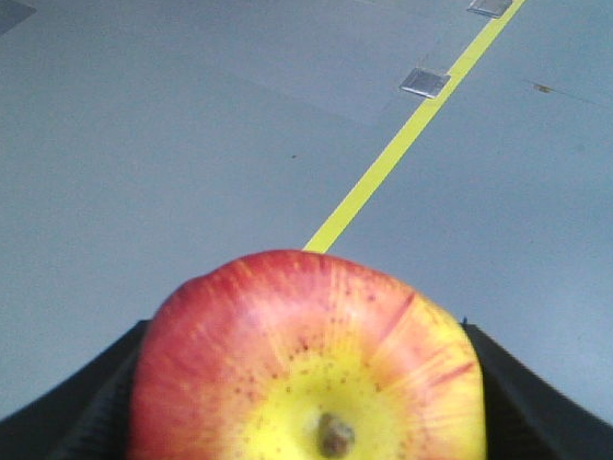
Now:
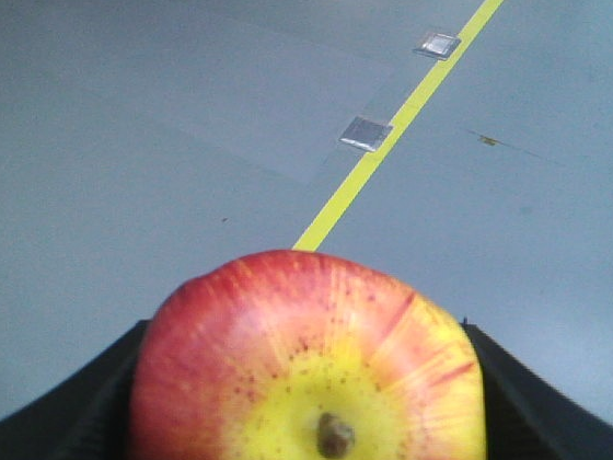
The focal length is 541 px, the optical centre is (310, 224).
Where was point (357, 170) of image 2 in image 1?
[417, 114]
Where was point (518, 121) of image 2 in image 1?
[571, 71]
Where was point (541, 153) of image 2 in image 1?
[594, 100]
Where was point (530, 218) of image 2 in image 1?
[585, 155]
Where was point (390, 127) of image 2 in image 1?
[448, 76]
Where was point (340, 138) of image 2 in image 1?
[401, 86]
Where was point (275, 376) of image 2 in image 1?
moved
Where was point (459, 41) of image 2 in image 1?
[511, 1]
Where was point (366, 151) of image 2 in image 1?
[425, 98]
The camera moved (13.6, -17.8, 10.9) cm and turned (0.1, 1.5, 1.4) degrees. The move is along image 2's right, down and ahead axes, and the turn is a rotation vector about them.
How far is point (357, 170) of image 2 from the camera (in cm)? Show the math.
Same point in image 1: (417, 114)
Lens distortion: small
Without the rotation = (417, 114) rotated by (-0.1, -1.5, -1.4) degrees = (400, 113)
Shift in y = 113 - 170 = -57 px
Pixels from centre = 113 - 224 = -111 px
Depth = (focal length · move down - pixels from centre · move ahead) / shift = (541 · (-17.8) - (-111) · 10.9) / (-57) = (-9629.8 - (-1209.9)) / (-57) = -8419.9 / (-57) = 147.7 cm
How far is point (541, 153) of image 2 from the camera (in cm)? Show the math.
Same point in image 1: (594, 100)
Lens distortion: small
Without the rotation = (594, 100) rotated by (-0.1, -1.5, -1.4) degrees = (573, 96)
Shift in y = 96 - 153 = -57 px
Pixels from centre = 96 - 224 = -128 px
Depth = (focal length · move down - pixels from centre · move ahead) / shift = (541 · (-17.8) - (-128) · 10.9) / (-57) = (-9629.8 - (-1395.2)) / (-57) = -8234.6 / (-57) = 144.5 cm
